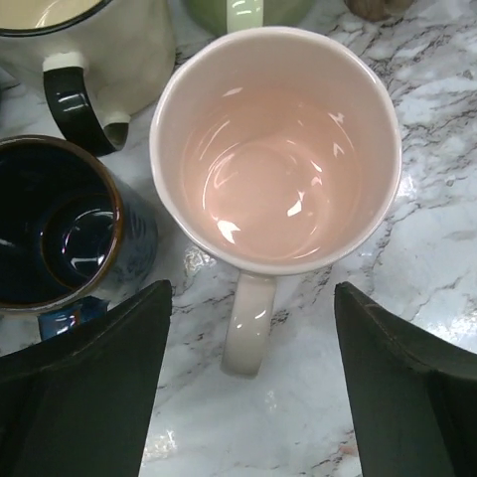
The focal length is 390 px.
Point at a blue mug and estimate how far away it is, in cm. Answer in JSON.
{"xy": [53, 238], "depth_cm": 19.5}
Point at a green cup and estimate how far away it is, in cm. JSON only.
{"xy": [214, 15], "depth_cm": 19.6}
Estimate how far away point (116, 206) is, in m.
0.136
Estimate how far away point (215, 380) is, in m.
0.208
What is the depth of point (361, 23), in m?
0.236
